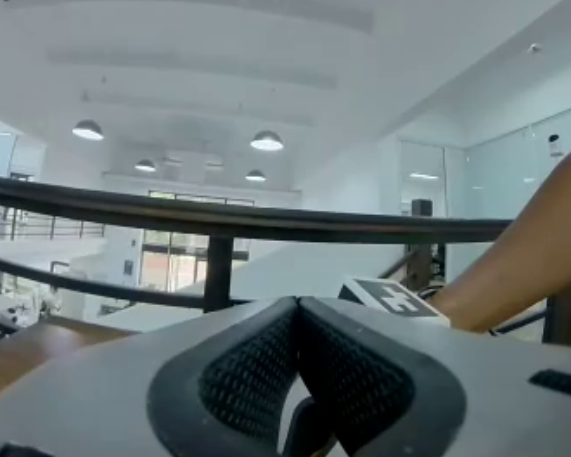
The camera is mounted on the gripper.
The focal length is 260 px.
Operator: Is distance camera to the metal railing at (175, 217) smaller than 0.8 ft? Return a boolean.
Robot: false
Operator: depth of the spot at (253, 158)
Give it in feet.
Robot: 23.9 ft
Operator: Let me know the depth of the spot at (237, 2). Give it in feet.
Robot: 9.2 ft
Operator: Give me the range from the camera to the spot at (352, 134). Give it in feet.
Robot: 14.4 ft
